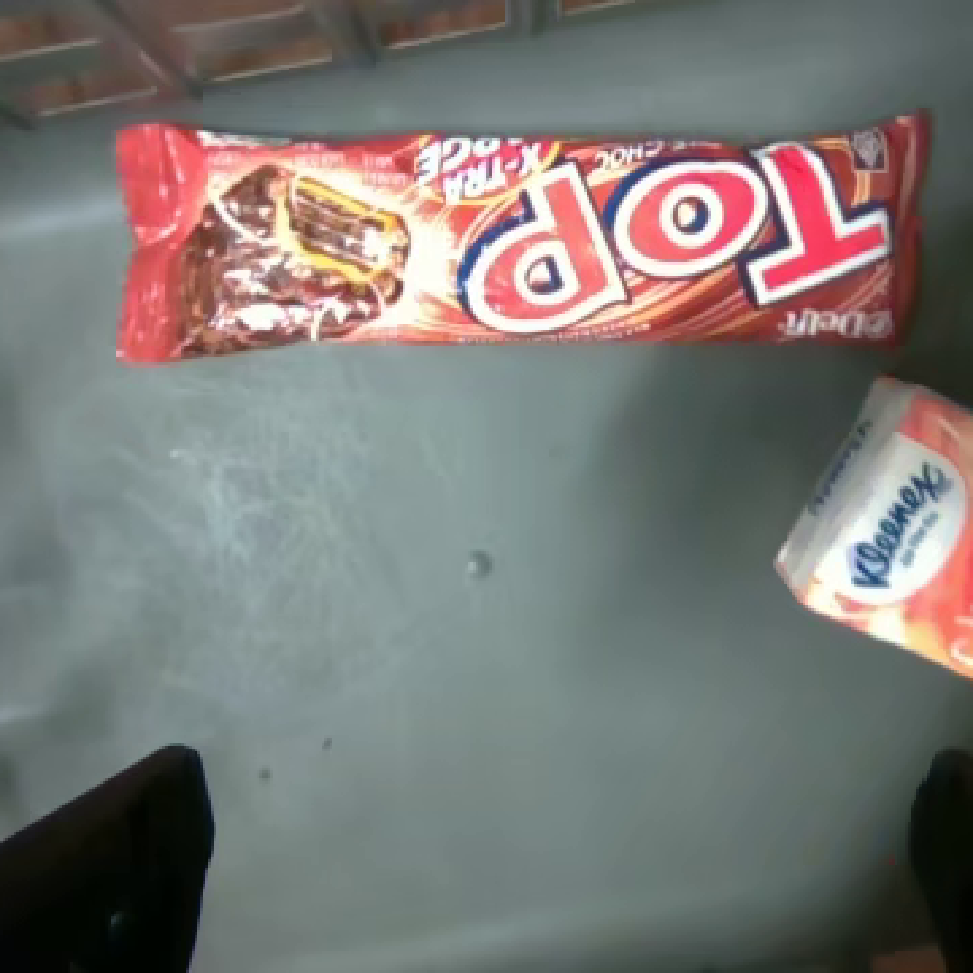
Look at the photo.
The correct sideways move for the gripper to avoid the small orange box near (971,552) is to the left.
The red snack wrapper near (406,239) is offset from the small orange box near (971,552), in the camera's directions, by 12.2 cm left, 6.7 cm up and 0.5 cm back.
